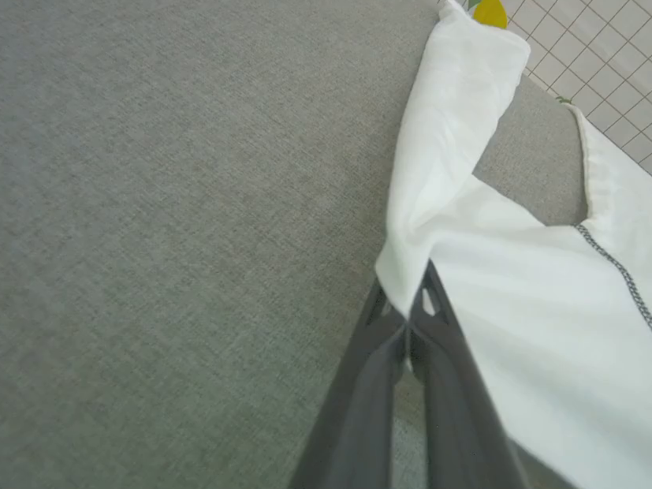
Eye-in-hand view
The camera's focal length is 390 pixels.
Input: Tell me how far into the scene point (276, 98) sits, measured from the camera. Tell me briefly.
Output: Somewhere near 210 mm.
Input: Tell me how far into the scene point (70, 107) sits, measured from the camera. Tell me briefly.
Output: Maybe 173 mm.
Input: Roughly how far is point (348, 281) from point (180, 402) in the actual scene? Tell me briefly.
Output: The distance is about 74 mm.
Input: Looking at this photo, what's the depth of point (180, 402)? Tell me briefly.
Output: It's 132 mm away.
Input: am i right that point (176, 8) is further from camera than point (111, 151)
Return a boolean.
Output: True
